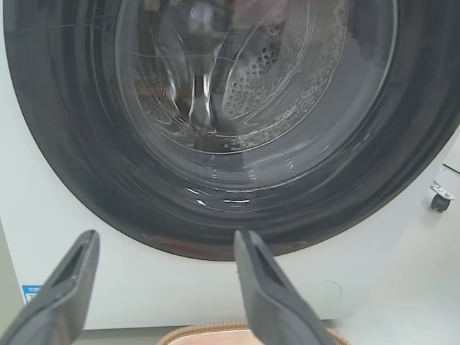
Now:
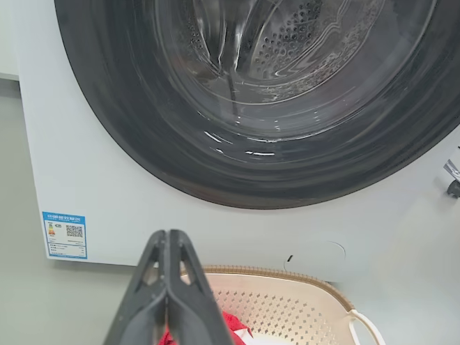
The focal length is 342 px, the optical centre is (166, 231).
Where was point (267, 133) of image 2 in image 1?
[244, 184]
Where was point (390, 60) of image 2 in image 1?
[356, 102]
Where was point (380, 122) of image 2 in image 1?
[355, 162]
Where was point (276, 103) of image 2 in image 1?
[249, 150]
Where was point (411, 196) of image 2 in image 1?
[398, 228]
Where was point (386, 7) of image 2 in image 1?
[345, 52]
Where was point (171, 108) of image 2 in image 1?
[142, 171]
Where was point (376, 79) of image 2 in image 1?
[345, 121]
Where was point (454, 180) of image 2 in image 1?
[436, 194]
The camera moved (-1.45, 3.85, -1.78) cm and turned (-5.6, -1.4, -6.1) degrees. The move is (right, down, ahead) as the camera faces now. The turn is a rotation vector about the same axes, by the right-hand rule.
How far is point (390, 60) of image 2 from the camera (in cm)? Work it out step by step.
Same point in image 1: (356, 102)
Lens distortion: too large to triangulate
Depth by eye ≈ 40.5 cm
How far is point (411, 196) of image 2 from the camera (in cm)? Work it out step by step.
Same point in image 1: (398, 228)
Lens distortion: too large to triangulate
Depth by eye ≈ 52.7 cm
